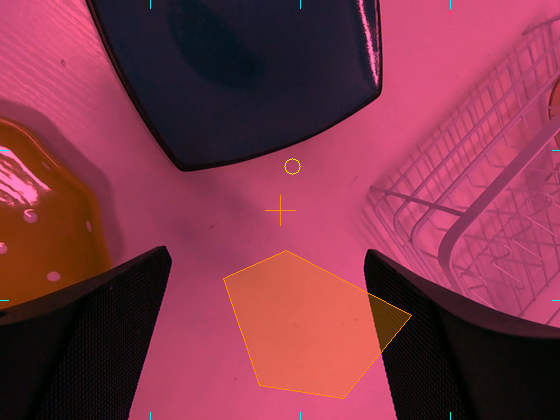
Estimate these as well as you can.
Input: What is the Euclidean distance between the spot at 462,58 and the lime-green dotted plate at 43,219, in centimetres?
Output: 36.4 centimetres.
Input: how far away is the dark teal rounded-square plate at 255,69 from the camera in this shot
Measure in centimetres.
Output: 22.4 centimetres.
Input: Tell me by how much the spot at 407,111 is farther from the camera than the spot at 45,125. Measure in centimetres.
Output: 10.9 centimetres.
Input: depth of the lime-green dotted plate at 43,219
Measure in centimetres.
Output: 20.8 centimetres.
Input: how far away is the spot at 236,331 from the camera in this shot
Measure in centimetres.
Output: 31.0 centimetres.
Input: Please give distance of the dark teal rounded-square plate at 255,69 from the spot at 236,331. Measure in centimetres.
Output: 22.1 centimetres.
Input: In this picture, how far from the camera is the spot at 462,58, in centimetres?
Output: 31.6 centimetres.
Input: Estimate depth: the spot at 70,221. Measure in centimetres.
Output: 21.3 centimetres.
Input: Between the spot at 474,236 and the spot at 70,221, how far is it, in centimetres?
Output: 41.0 centimetres.
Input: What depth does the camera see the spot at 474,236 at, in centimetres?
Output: 40.3 centimetres.
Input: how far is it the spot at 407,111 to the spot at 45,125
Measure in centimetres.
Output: 28.0 centimetres.
